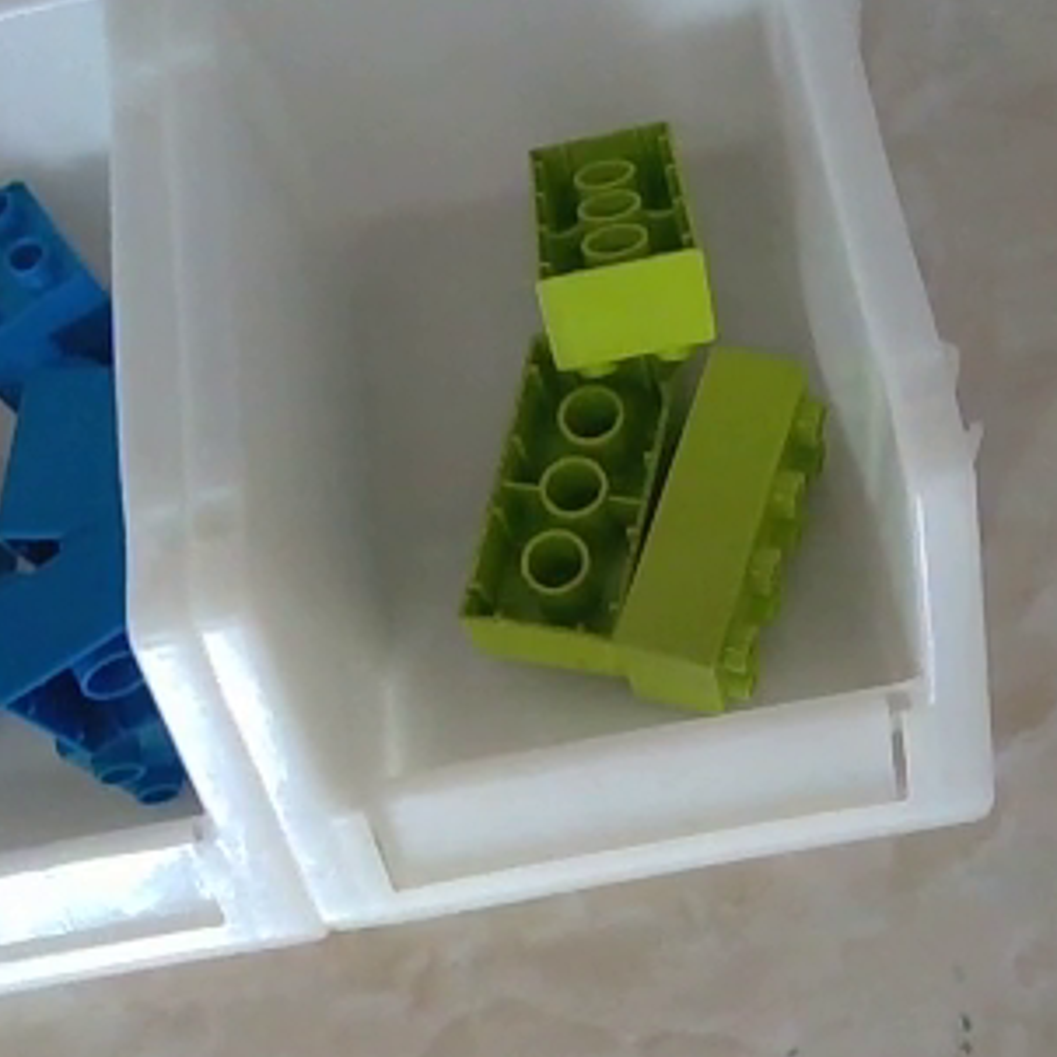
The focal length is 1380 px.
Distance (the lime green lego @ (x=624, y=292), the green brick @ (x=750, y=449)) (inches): 1.5
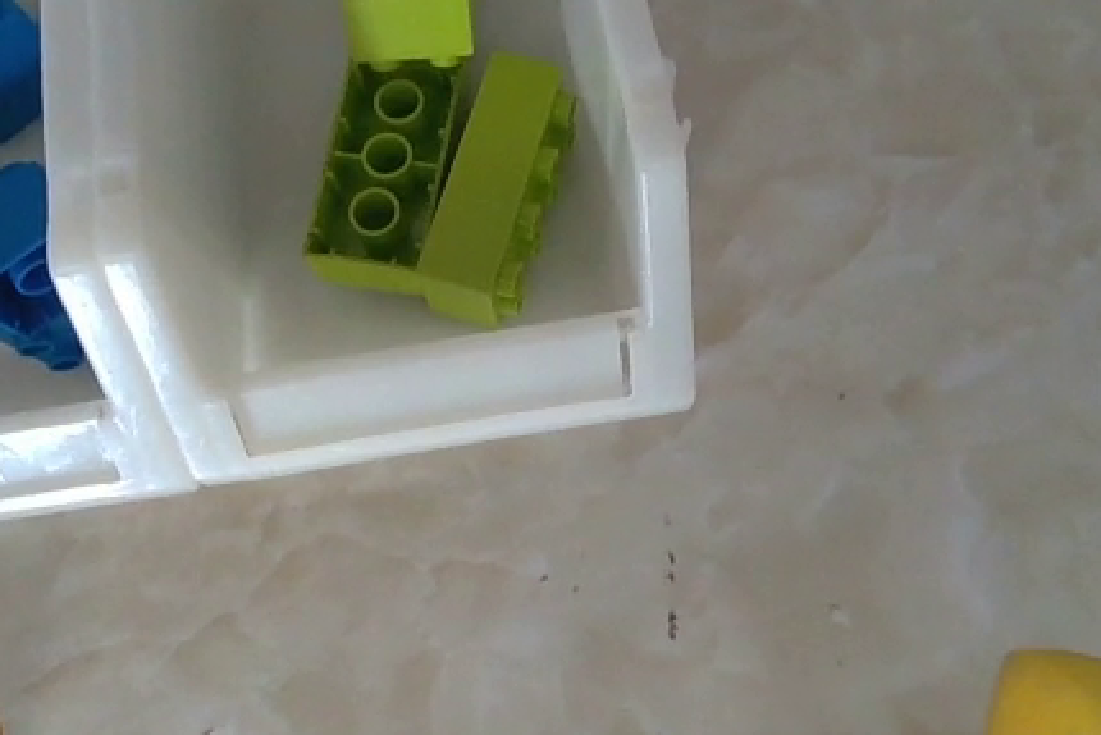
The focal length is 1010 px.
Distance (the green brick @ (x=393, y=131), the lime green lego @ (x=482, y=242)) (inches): 1.8
